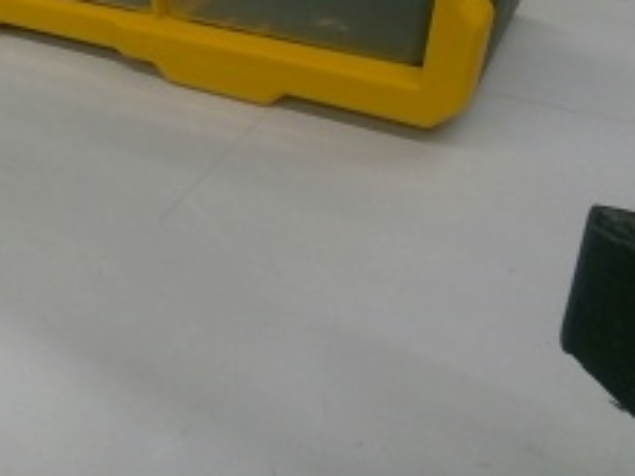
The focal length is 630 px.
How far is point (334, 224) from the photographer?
0.21 m

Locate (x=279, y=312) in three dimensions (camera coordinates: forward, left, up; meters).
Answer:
(0.180, 0.011, -0.021)

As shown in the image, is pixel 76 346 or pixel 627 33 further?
pixel 627 33

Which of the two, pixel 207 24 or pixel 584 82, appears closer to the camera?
pixel 207 24

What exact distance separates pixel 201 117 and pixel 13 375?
0.14 meters

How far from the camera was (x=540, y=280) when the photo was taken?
19.7 centimetres

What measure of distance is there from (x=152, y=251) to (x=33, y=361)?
0.05 m

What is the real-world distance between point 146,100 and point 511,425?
0.616 ft

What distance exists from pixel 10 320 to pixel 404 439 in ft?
0.36

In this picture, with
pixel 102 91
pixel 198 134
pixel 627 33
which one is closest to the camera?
pixel 198 134

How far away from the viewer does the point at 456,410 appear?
161 mm

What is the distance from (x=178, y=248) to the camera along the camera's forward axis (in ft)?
0.64

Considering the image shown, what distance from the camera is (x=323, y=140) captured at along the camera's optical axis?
24.7 centimetres

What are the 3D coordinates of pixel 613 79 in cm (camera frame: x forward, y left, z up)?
(29.5, -12.5, 6.9)

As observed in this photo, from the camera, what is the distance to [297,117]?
25.9cm

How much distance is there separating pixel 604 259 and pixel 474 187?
142mm

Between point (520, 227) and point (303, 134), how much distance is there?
0.09 metres

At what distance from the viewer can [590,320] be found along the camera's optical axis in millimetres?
93

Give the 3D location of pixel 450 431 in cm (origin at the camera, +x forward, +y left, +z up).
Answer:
(15.7, -3.0, -4.5)

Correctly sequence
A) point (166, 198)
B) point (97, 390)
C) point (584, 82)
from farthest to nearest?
point (584, 82)
point (166, 198)
point (97, 390)

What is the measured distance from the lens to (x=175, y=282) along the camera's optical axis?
185 millimetres

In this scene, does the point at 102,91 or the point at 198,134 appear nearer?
the point at 198,134

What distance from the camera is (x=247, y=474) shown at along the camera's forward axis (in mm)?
143
